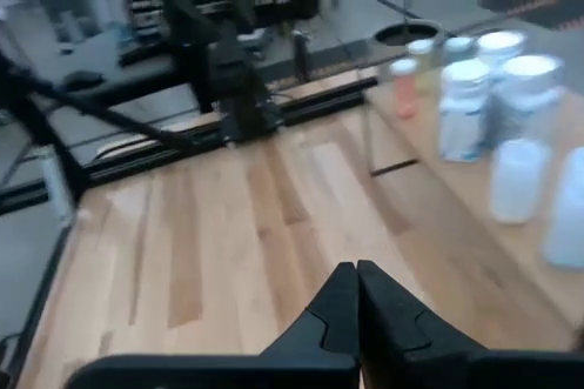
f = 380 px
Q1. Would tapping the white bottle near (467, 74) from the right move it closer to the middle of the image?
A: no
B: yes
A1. B

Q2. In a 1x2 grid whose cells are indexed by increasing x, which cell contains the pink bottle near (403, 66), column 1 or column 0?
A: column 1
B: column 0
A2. A

